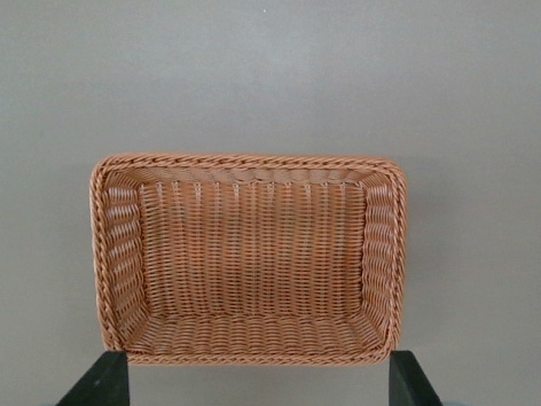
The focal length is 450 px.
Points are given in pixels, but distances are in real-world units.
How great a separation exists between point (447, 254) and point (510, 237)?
82 mm

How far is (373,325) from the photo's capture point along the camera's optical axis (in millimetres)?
546

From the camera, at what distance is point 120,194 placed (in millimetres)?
516

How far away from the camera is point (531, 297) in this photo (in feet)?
1.849

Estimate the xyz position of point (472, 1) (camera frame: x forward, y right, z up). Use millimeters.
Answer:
(493, 232, 231)

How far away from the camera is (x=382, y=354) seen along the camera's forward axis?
1.708ft

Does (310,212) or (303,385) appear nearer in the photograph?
(310,212)

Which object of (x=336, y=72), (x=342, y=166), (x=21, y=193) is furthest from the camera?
(x=21, y=193)

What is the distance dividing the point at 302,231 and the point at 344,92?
174 millimetres

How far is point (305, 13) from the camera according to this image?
49.9 centimetres

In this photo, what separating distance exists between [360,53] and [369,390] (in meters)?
0.432

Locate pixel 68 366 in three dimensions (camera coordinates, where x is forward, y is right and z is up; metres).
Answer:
(0.590, -0.263, -0.212)

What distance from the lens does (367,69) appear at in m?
0.510

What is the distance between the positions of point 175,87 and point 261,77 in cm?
10.1

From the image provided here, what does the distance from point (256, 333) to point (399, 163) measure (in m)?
0.272

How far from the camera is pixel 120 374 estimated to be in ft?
0.485

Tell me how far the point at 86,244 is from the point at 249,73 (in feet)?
0.947

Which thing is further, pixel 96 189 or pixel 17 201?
pixel 17 201

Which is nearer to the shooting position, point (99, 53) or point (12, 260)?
point (99, 53)

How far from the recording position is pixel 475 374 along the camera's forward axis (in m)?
0.586

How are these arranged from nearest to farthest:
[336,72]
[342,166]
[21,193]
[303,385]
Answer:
[342,166] → [336,72] → [21,193] → [303,385]

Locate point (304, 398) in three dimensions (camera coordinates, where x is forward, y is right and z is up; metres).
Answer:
(0.594, 0.045, -0.260)

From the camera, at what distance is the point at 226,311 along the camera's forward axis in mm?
572
